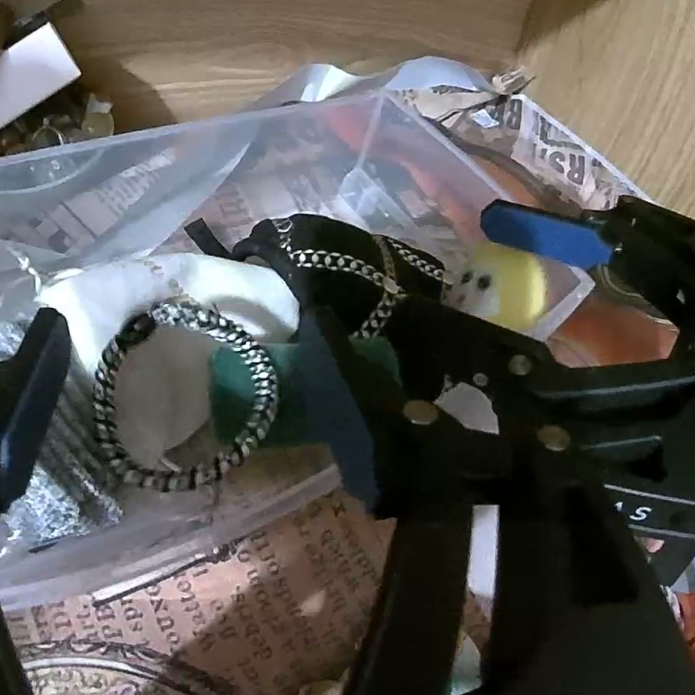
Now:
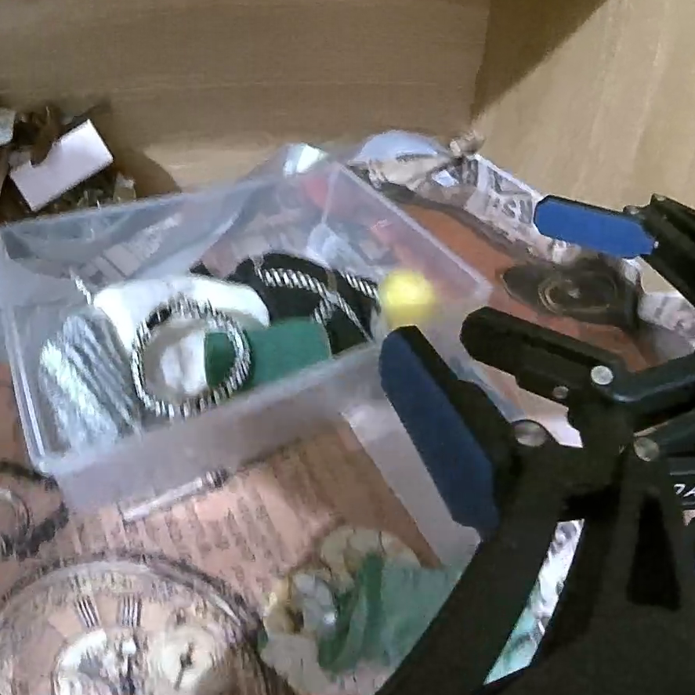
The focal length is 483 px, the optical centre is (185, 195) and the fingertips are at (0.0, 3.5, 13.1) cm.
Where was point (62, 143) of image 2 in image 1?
[10, 54]
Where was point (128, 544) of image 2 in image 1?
[102, 633]
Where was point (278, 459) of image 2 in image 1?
[306, 515]
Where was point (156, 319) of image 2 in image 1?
[132, 332]
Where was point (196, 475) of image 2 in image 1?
[192, 546]
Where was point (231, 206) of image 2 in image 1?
[238, 140]
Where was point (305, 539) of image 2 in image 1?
[337, 621]
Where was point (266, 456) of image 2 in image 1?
[290, 511]
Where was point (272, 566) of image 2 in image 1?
[293, 661]
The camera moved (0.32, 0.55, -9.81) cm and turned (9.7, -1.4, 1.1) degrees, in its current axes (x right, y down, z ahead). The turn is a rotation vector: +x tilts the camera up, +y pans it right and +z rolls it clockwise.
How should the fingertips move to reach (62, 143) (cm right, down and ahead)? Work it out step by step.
Match in image 1: (10, 54)
Lens distortion: too large to triangulate
Depth ~ 33.7 cm
Right of the camera ~ -8.9 cm
Down from the camera ~ -3.7 cm
Offset = (right, down, depth) - fingertips = (-8.9, -3.7, 33.7) - (0.0, 3.5, 13.1) = (-8.9, -7.2, 20.6) cm
Between the fingers? no
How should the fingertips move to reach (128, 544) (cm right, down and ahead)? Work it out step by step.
Match in image 1: (102, 633)
Lens distortion: too large to triangulate
Depth ~ 18.7 cm
Right of the camera ~ -2.8 cm
Down from the camera ~ 16.9 cm
Offset = (right, down, depth) - fingertips = (-2.8, 16.9, 18.7) - (0.0, 3.5, 13.1) = (-2.8, 13.4, 5.6) cm
Between the fingers? no
